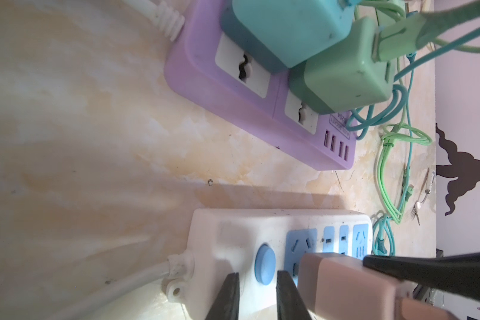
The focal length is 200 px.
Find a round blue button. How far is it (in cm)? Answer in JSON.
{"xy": [265, 260], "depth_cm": 11.1}
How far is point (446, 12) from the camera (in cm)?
7.6
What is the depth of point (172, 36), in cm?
10.0
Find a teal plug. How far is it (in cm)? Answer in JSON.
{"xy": [281, 31], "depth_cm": 8.7}
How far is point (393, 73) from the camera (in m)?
0.113
